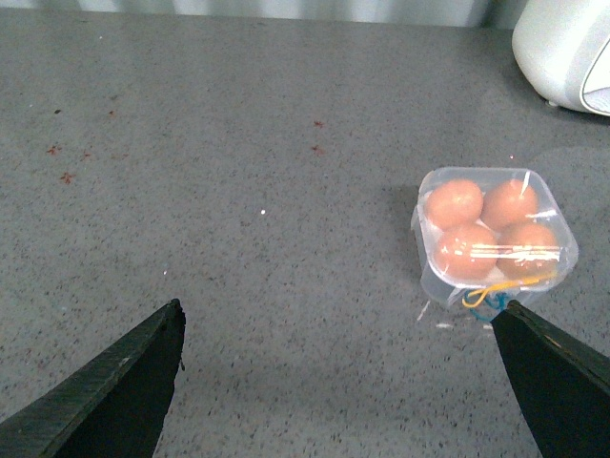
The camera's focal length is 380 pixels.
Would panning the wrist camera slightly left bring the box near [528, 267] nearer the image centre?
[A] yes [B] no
[B] no

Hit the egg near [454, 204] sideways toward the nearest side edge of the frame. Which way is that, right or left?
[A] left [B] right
[B] right

